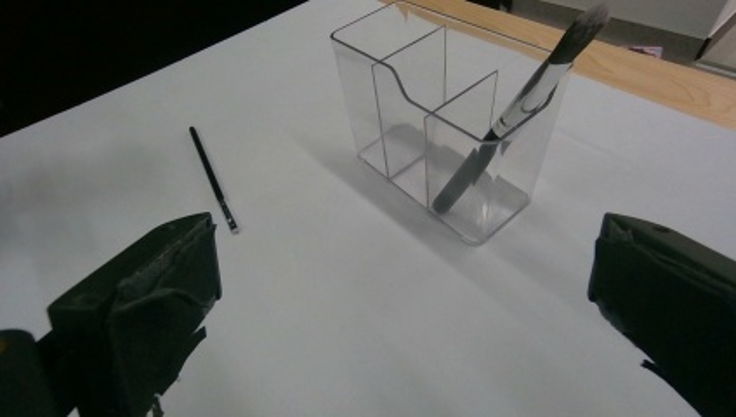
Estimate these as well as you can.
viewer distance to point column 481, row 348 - 19.7 centimeters
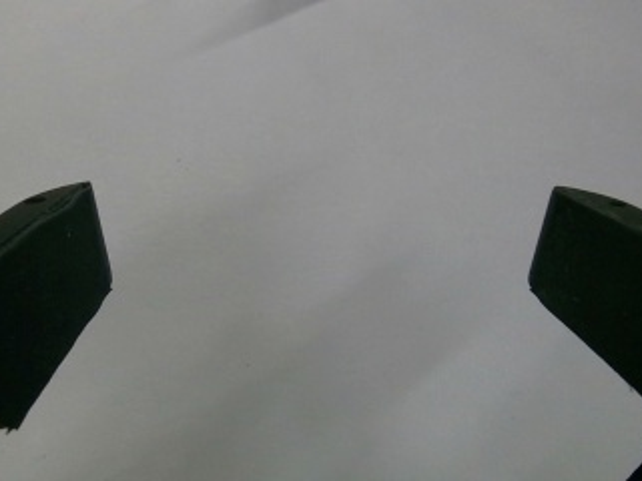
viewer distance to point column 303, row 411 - 14.8 centimeters
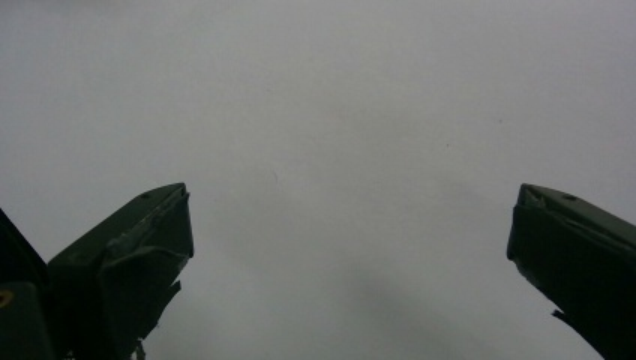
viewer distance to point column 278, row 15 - 25.1 centimeters
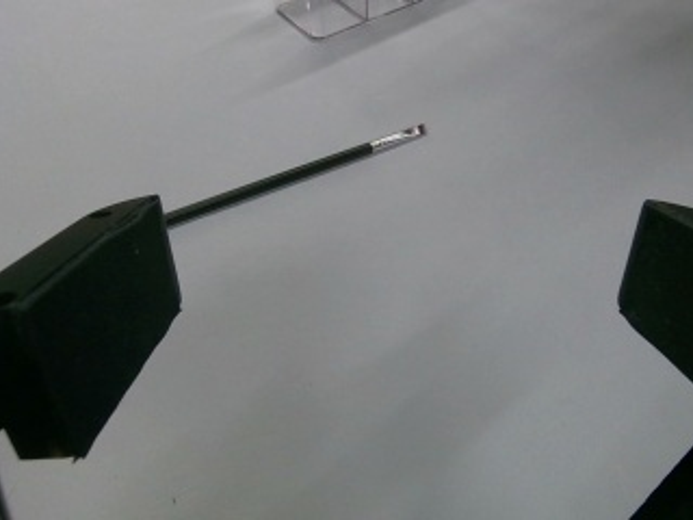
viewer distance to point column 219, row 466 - 16.1 centimeters
